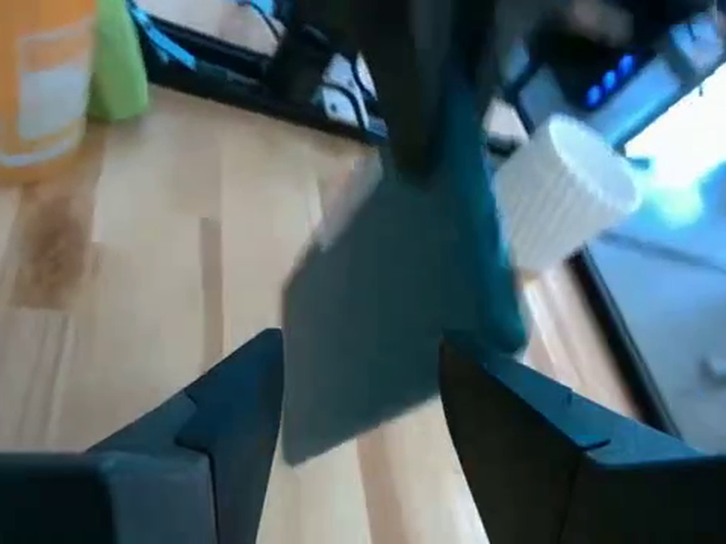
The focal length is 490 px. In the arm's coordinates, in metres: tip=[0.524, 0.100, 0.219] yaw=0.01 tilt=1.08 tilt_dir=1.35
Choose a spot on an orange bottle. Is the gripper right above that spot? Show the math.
Orange bottle: pixel (5, 47)
Where the gripper would land: (196, 536)
Offset right in the image: about -0.152 m
Offset up in the image: about 0.191 m
Image right, in the arm's axes = (cos(yaw), sin(yaw)) = (cos(0.01), sin(0.01)) = (1.000, 0.010)
Image up, in the arm's axes = (-sin(yaw), cos(yaw)) = (-0.010, 1.000)
Move = offset right * image right + offset up * image up = -0.152 * (1.000, 0.010) + 0.191 * (-0.010, 1.000) = (-0.154, 0.189) m
Target = tip + move = (0.524, 0.100) + (-0.154, 0.189) = (0.370, 0.289) m
Distance to move = sqrt((-0.154)^2 + 0.189^2) = 0.244 m
Lined up (within 0.02 m)? 0.244 >= 0.02, so no
